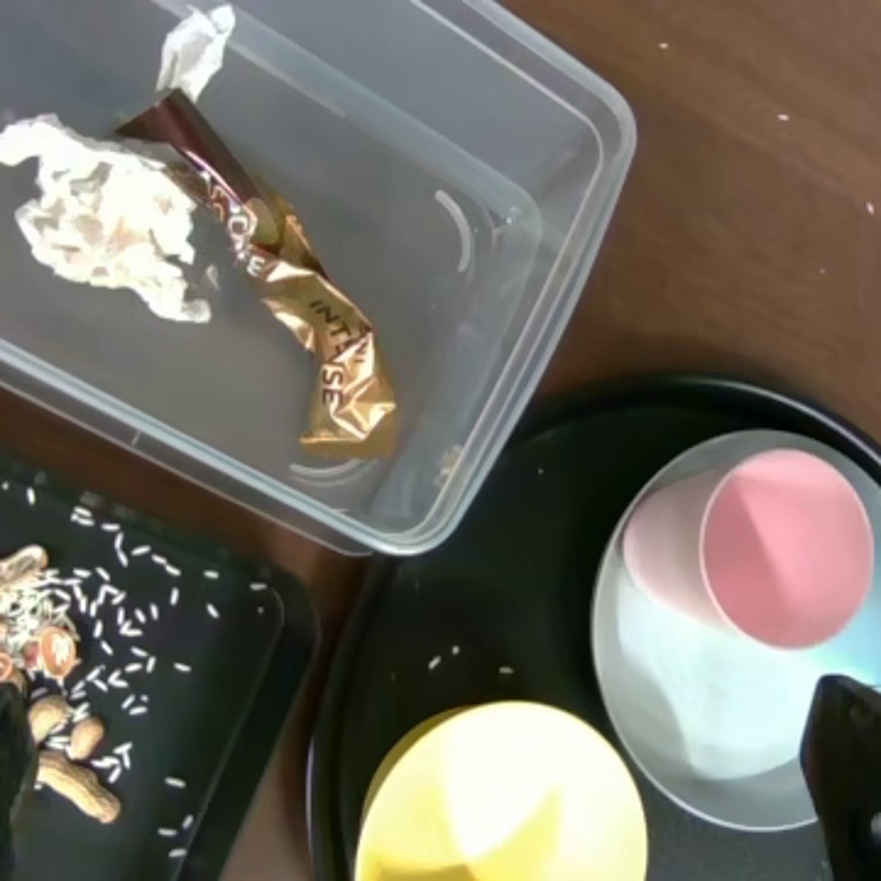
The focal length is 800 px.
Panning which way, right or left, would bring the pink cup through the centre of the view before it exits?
right
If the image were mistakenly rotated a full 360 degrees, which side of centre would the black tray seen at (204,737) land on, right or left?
left
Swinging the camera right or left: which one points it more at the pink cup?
right
